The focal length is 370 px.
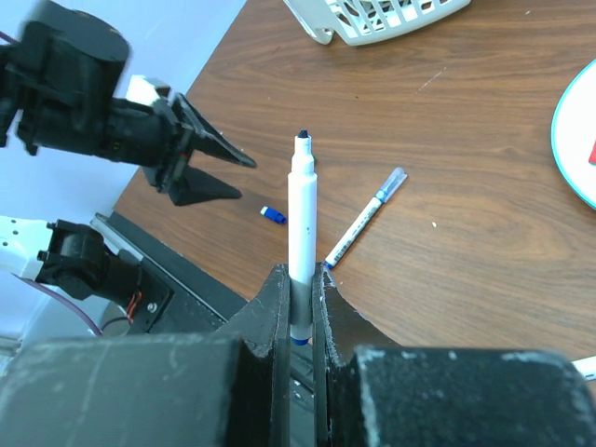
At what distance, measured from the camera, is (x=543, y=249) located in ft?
0.969

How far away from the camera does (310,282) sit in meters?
0.129

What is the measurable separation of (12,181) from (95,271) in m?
0.343

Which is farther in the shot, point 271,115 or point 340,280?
point 271,115

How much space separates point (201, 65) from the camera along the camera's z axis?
0.839m

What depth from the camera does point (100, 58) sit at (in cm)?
27.2

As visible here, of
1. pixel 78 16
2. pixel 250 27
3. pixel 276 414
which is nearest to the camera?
pixel 276 414

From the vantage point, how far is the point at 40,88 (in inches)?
11.15

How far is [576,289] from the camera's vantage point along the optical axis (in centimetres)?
27.2

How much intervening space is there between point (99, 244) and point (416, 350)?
565mm

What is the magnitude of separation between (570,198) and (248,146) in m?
0.438

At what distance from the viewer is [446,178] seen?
0.370m

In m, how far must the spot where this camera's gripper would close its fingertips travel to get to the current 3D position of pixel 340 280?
0.245

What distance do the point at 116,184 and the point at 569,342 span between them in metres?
0.818

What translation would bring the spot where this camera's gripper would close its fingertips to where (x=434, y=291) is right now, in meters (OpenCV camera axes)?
(0.118, 0.039, 0.180)

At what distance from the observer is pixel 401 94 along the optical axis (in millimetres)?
453

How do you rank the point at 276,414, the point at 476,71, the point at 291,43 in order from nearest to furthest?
the point at 276,414 < the point at 476,71 < the point at 291,43

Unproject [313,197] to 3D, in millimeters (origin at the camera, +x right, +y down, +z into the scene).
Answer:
(3, -10, 118)

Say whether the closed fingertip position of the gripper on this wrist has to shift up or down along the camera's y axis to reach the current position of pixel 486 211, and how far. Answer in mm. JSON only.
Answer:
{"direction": "up", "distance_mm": 34}

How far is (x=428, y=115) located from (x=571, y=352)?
0.275 meters

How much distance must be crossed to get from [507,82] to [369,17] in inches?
8.16

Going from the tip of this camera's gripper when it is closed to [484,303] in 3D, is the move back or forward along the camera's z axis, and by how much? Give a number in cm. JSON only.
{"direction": "forward", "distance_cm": 15.3}

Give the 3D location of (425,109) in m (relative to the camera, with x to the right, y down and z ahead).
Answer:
(0.139, -0.139, 0.424)

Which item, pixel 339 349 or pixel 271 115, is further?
pixel 271 115

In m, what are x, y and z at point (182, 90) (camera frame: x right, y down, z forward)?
(-0.279, -0.313, 0.822)

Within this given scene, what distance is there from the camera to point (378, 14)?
18.46 inches
